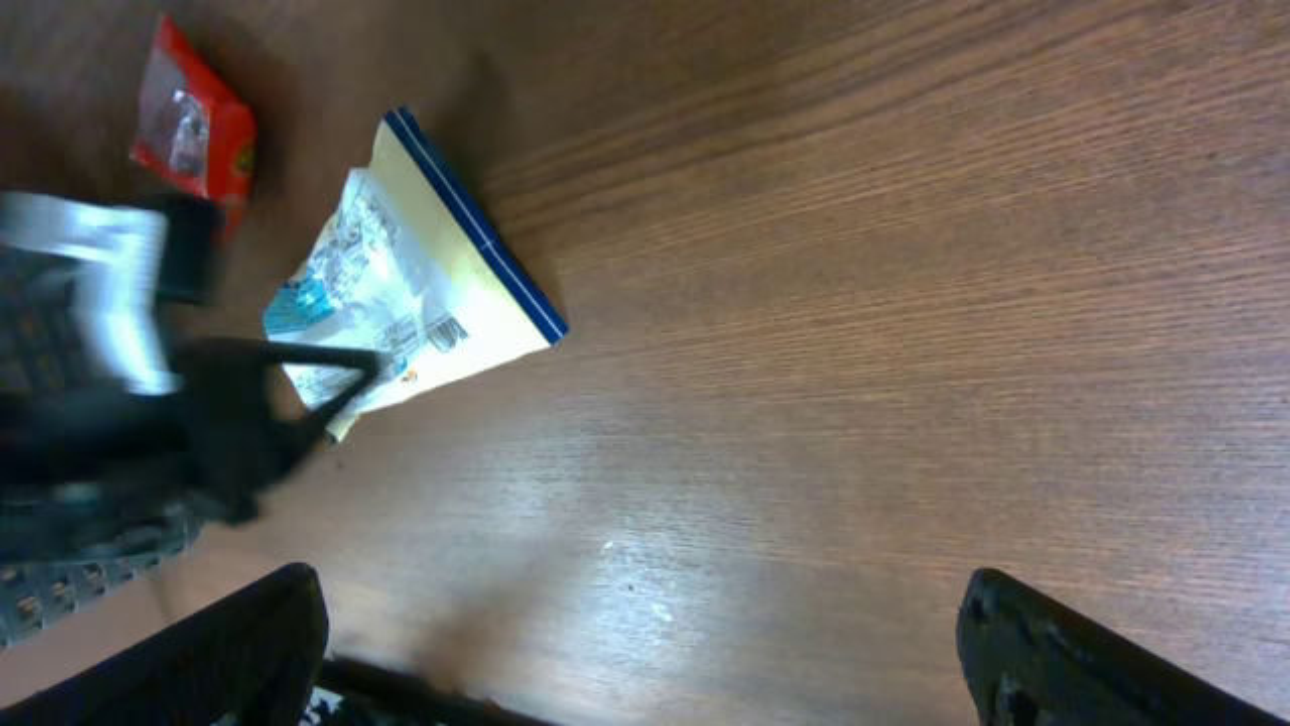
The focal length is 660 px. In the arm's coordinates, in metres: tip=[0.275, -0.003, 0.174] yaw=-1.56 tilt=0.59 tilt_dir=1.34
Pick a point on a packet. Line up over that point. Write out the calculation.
Packet: at (410, 285)
Spot straight below the gripper: (914, 336)
Error right in the image: about -0.257 m
Error up in the image: about -0.004 m
Image right, in the arm's axes = (cos(yaw), sin(yaw)) = (cos(-1.56), sin(-1.56)) = (0.011, -1.000)
Image up, in the arm's axes = (-sin(yaw), cos(yaw)) = (1.000, 0.011)
Move = error right * image right + error up * image up = -0.257 * (0.011, -1.000) + (-0.004) * (1.000, 0.011) = (-0.007, 0.257) m
Target = tip + move = (0.275, -0.003) + (-0.007, 0.257) = (0.268, 0.254) m
Distance to move = sqrt((-0.007)^2 + 0.257^2) = 0.257 m
Already lined up (within 0.02 m)? 0.257 >= 0.02, so no
